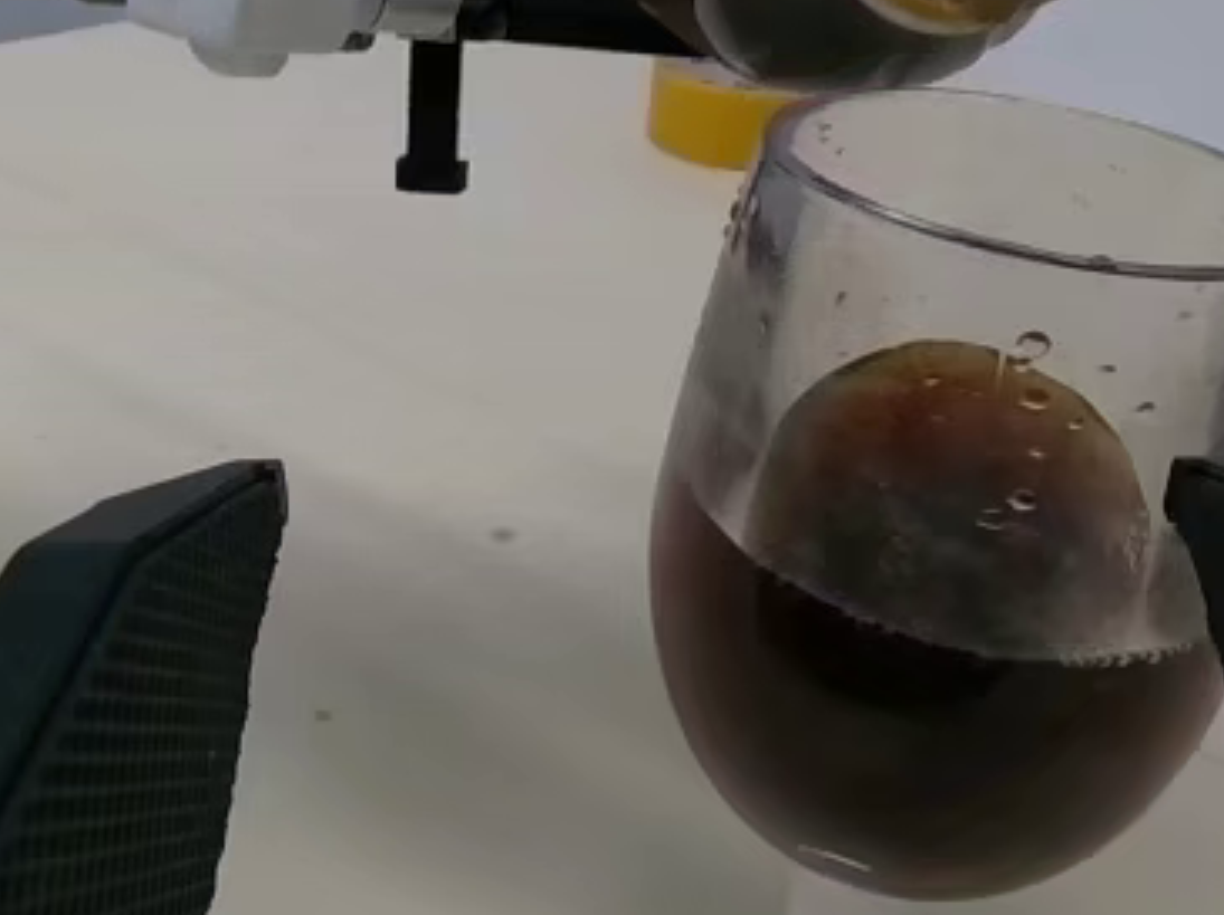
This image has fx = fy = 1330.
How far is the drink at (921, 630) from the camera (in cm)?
15.9
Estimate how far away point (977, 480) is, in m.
0.14
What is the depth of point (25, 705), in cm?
6.4
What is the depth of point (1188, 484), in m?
0.10
